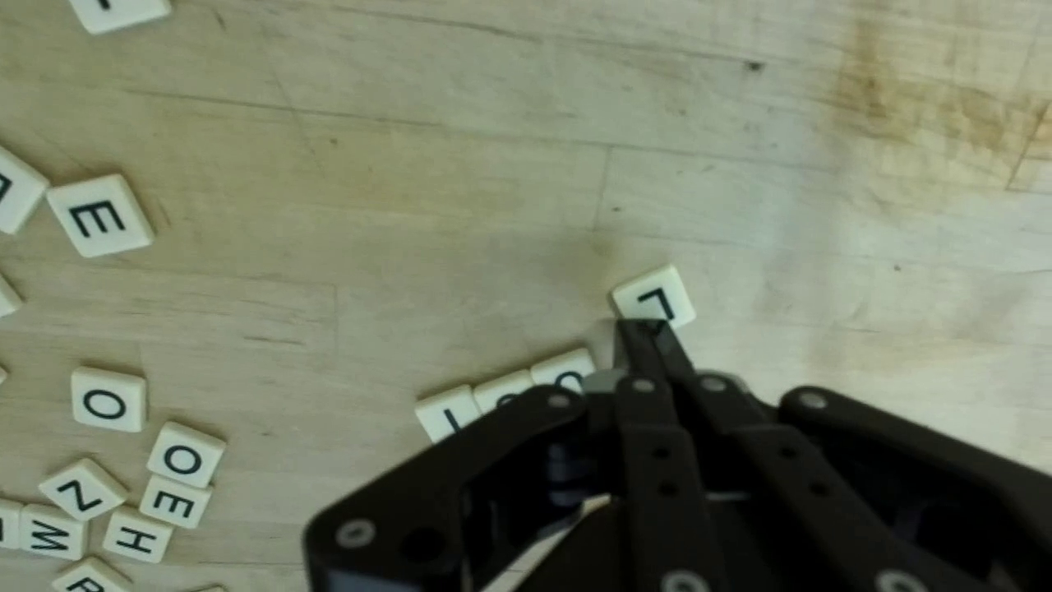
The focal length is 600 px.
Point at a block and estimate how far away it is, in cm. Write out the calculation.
Position in the image: (103, 223)
Opposite edges: (62, 226), (140, 208)
Apparent span = √((140 − 62)² + (226 − 208)²) = 80 px
Physical span ≈ 2.0 cm
Distance = focal length × physical span / apparent span = 600 × 2.0 / 80 = 15.0 cm
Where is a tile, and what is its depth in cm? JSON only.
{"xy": [108, 391], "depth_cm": 17.5}
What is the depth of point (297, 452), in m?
0.193
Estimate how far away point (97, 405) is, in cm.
17.6
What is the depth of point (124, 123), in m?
0.145
